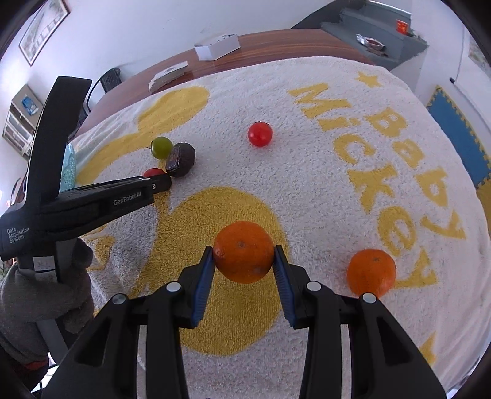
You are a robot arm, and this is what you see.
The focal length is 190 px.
If the green fruit seen at (x=161, y=147) and the orange fruit seen at (x=242, y=247) were towed in a line straight toward the camera, would the orange fruit seen at (x=242, y=247) be in front? -> Yes.
Looking from the camera, where would a wedge on the green fruit seen at (x=161, y=147) stop it from drifting sideways into the orange fruit seen at (x=242, y=247), right or left? -> Right.
After a left-right flip of the picture, where would the orange fruit seen at (x=242, y=247) sit relative to the green fruit seen at (x=161, y=147): right or left? -> Left.
